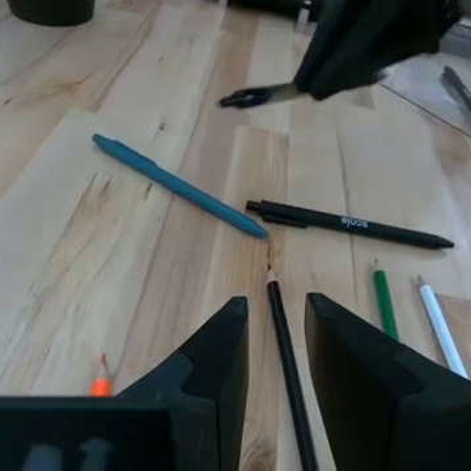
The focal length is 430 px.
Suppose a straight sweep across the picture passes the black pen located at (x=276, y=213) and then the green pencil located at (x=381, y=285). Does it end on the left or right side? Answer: Right
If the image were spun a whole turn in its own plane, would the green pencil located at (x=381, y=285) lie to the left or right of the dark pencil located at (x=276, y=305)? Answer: Right
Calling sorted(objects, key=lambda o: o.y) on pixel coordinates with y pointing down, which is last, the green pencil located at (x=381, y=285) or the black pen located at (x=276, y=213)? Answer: The green pencil
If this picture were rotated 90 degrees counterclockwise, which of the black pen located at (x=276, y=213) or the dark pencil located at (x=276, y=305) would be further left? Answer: The black pen
